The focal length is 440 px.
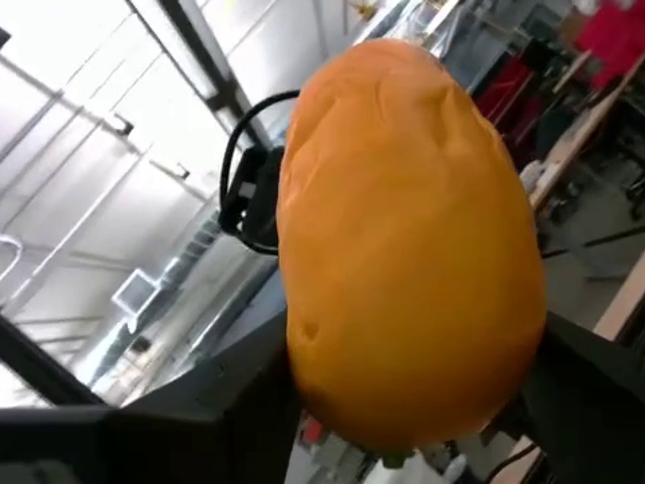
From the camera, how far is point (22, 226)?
285.1 centimetres

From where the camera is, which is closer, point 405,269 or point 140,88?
point 405,269

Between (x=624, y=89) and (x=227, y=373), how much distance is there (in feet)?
10.179

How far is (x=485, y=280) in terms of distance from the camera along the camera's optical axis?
7.1cm

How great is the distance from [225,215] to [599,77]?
120.86 inches

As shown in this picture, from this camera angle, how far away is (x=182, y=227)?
4.278 meters

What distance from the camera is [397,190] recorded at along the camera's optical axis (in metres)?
0.073

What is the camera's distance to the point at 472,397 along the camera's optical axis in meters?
0.074

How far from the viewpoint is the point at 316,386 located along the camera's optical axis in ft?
0.256

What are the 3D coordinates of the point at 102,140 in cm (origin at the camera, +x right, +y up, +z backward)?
(-138.2, 64.3, -289.5)

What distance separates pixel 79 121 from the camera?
267.8cm

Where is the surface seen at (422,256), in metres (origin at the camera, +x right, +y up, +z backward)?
(0.017, -0.002, -0.071)

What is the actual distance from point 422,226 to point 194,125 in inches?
145.02

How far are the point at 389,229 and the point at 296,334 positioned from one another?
2.6 centimetres

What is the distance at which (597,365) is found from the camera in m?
0.066

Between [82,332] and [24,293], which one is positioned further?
[82,332]

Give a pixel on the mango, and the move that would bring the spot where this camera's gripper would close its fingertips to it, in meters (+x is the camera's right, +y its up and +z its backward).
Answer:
(407, 242), offset (-0.007, 0.019, 0.036)

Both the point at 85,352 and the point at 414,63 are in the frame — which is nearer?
the point at 414,63
